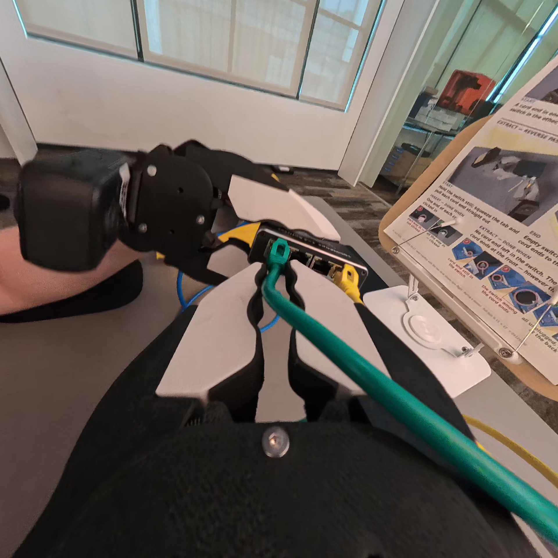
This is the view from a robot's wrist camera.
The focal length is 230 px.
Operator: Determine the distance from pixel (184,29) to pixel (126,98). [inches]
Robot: 29.7 in
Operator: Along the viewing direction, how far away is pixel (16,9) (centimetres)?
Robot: 156.2 cm
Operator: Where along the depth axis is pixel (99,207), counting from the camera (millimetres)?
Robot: 91 mm
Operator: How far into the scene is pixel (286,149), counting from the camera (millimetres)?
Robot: 2942 mm
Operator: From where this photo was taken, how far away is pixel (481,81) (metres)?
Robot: 2.809 m
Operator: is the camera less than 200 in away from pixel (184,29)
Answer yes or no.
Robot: yes
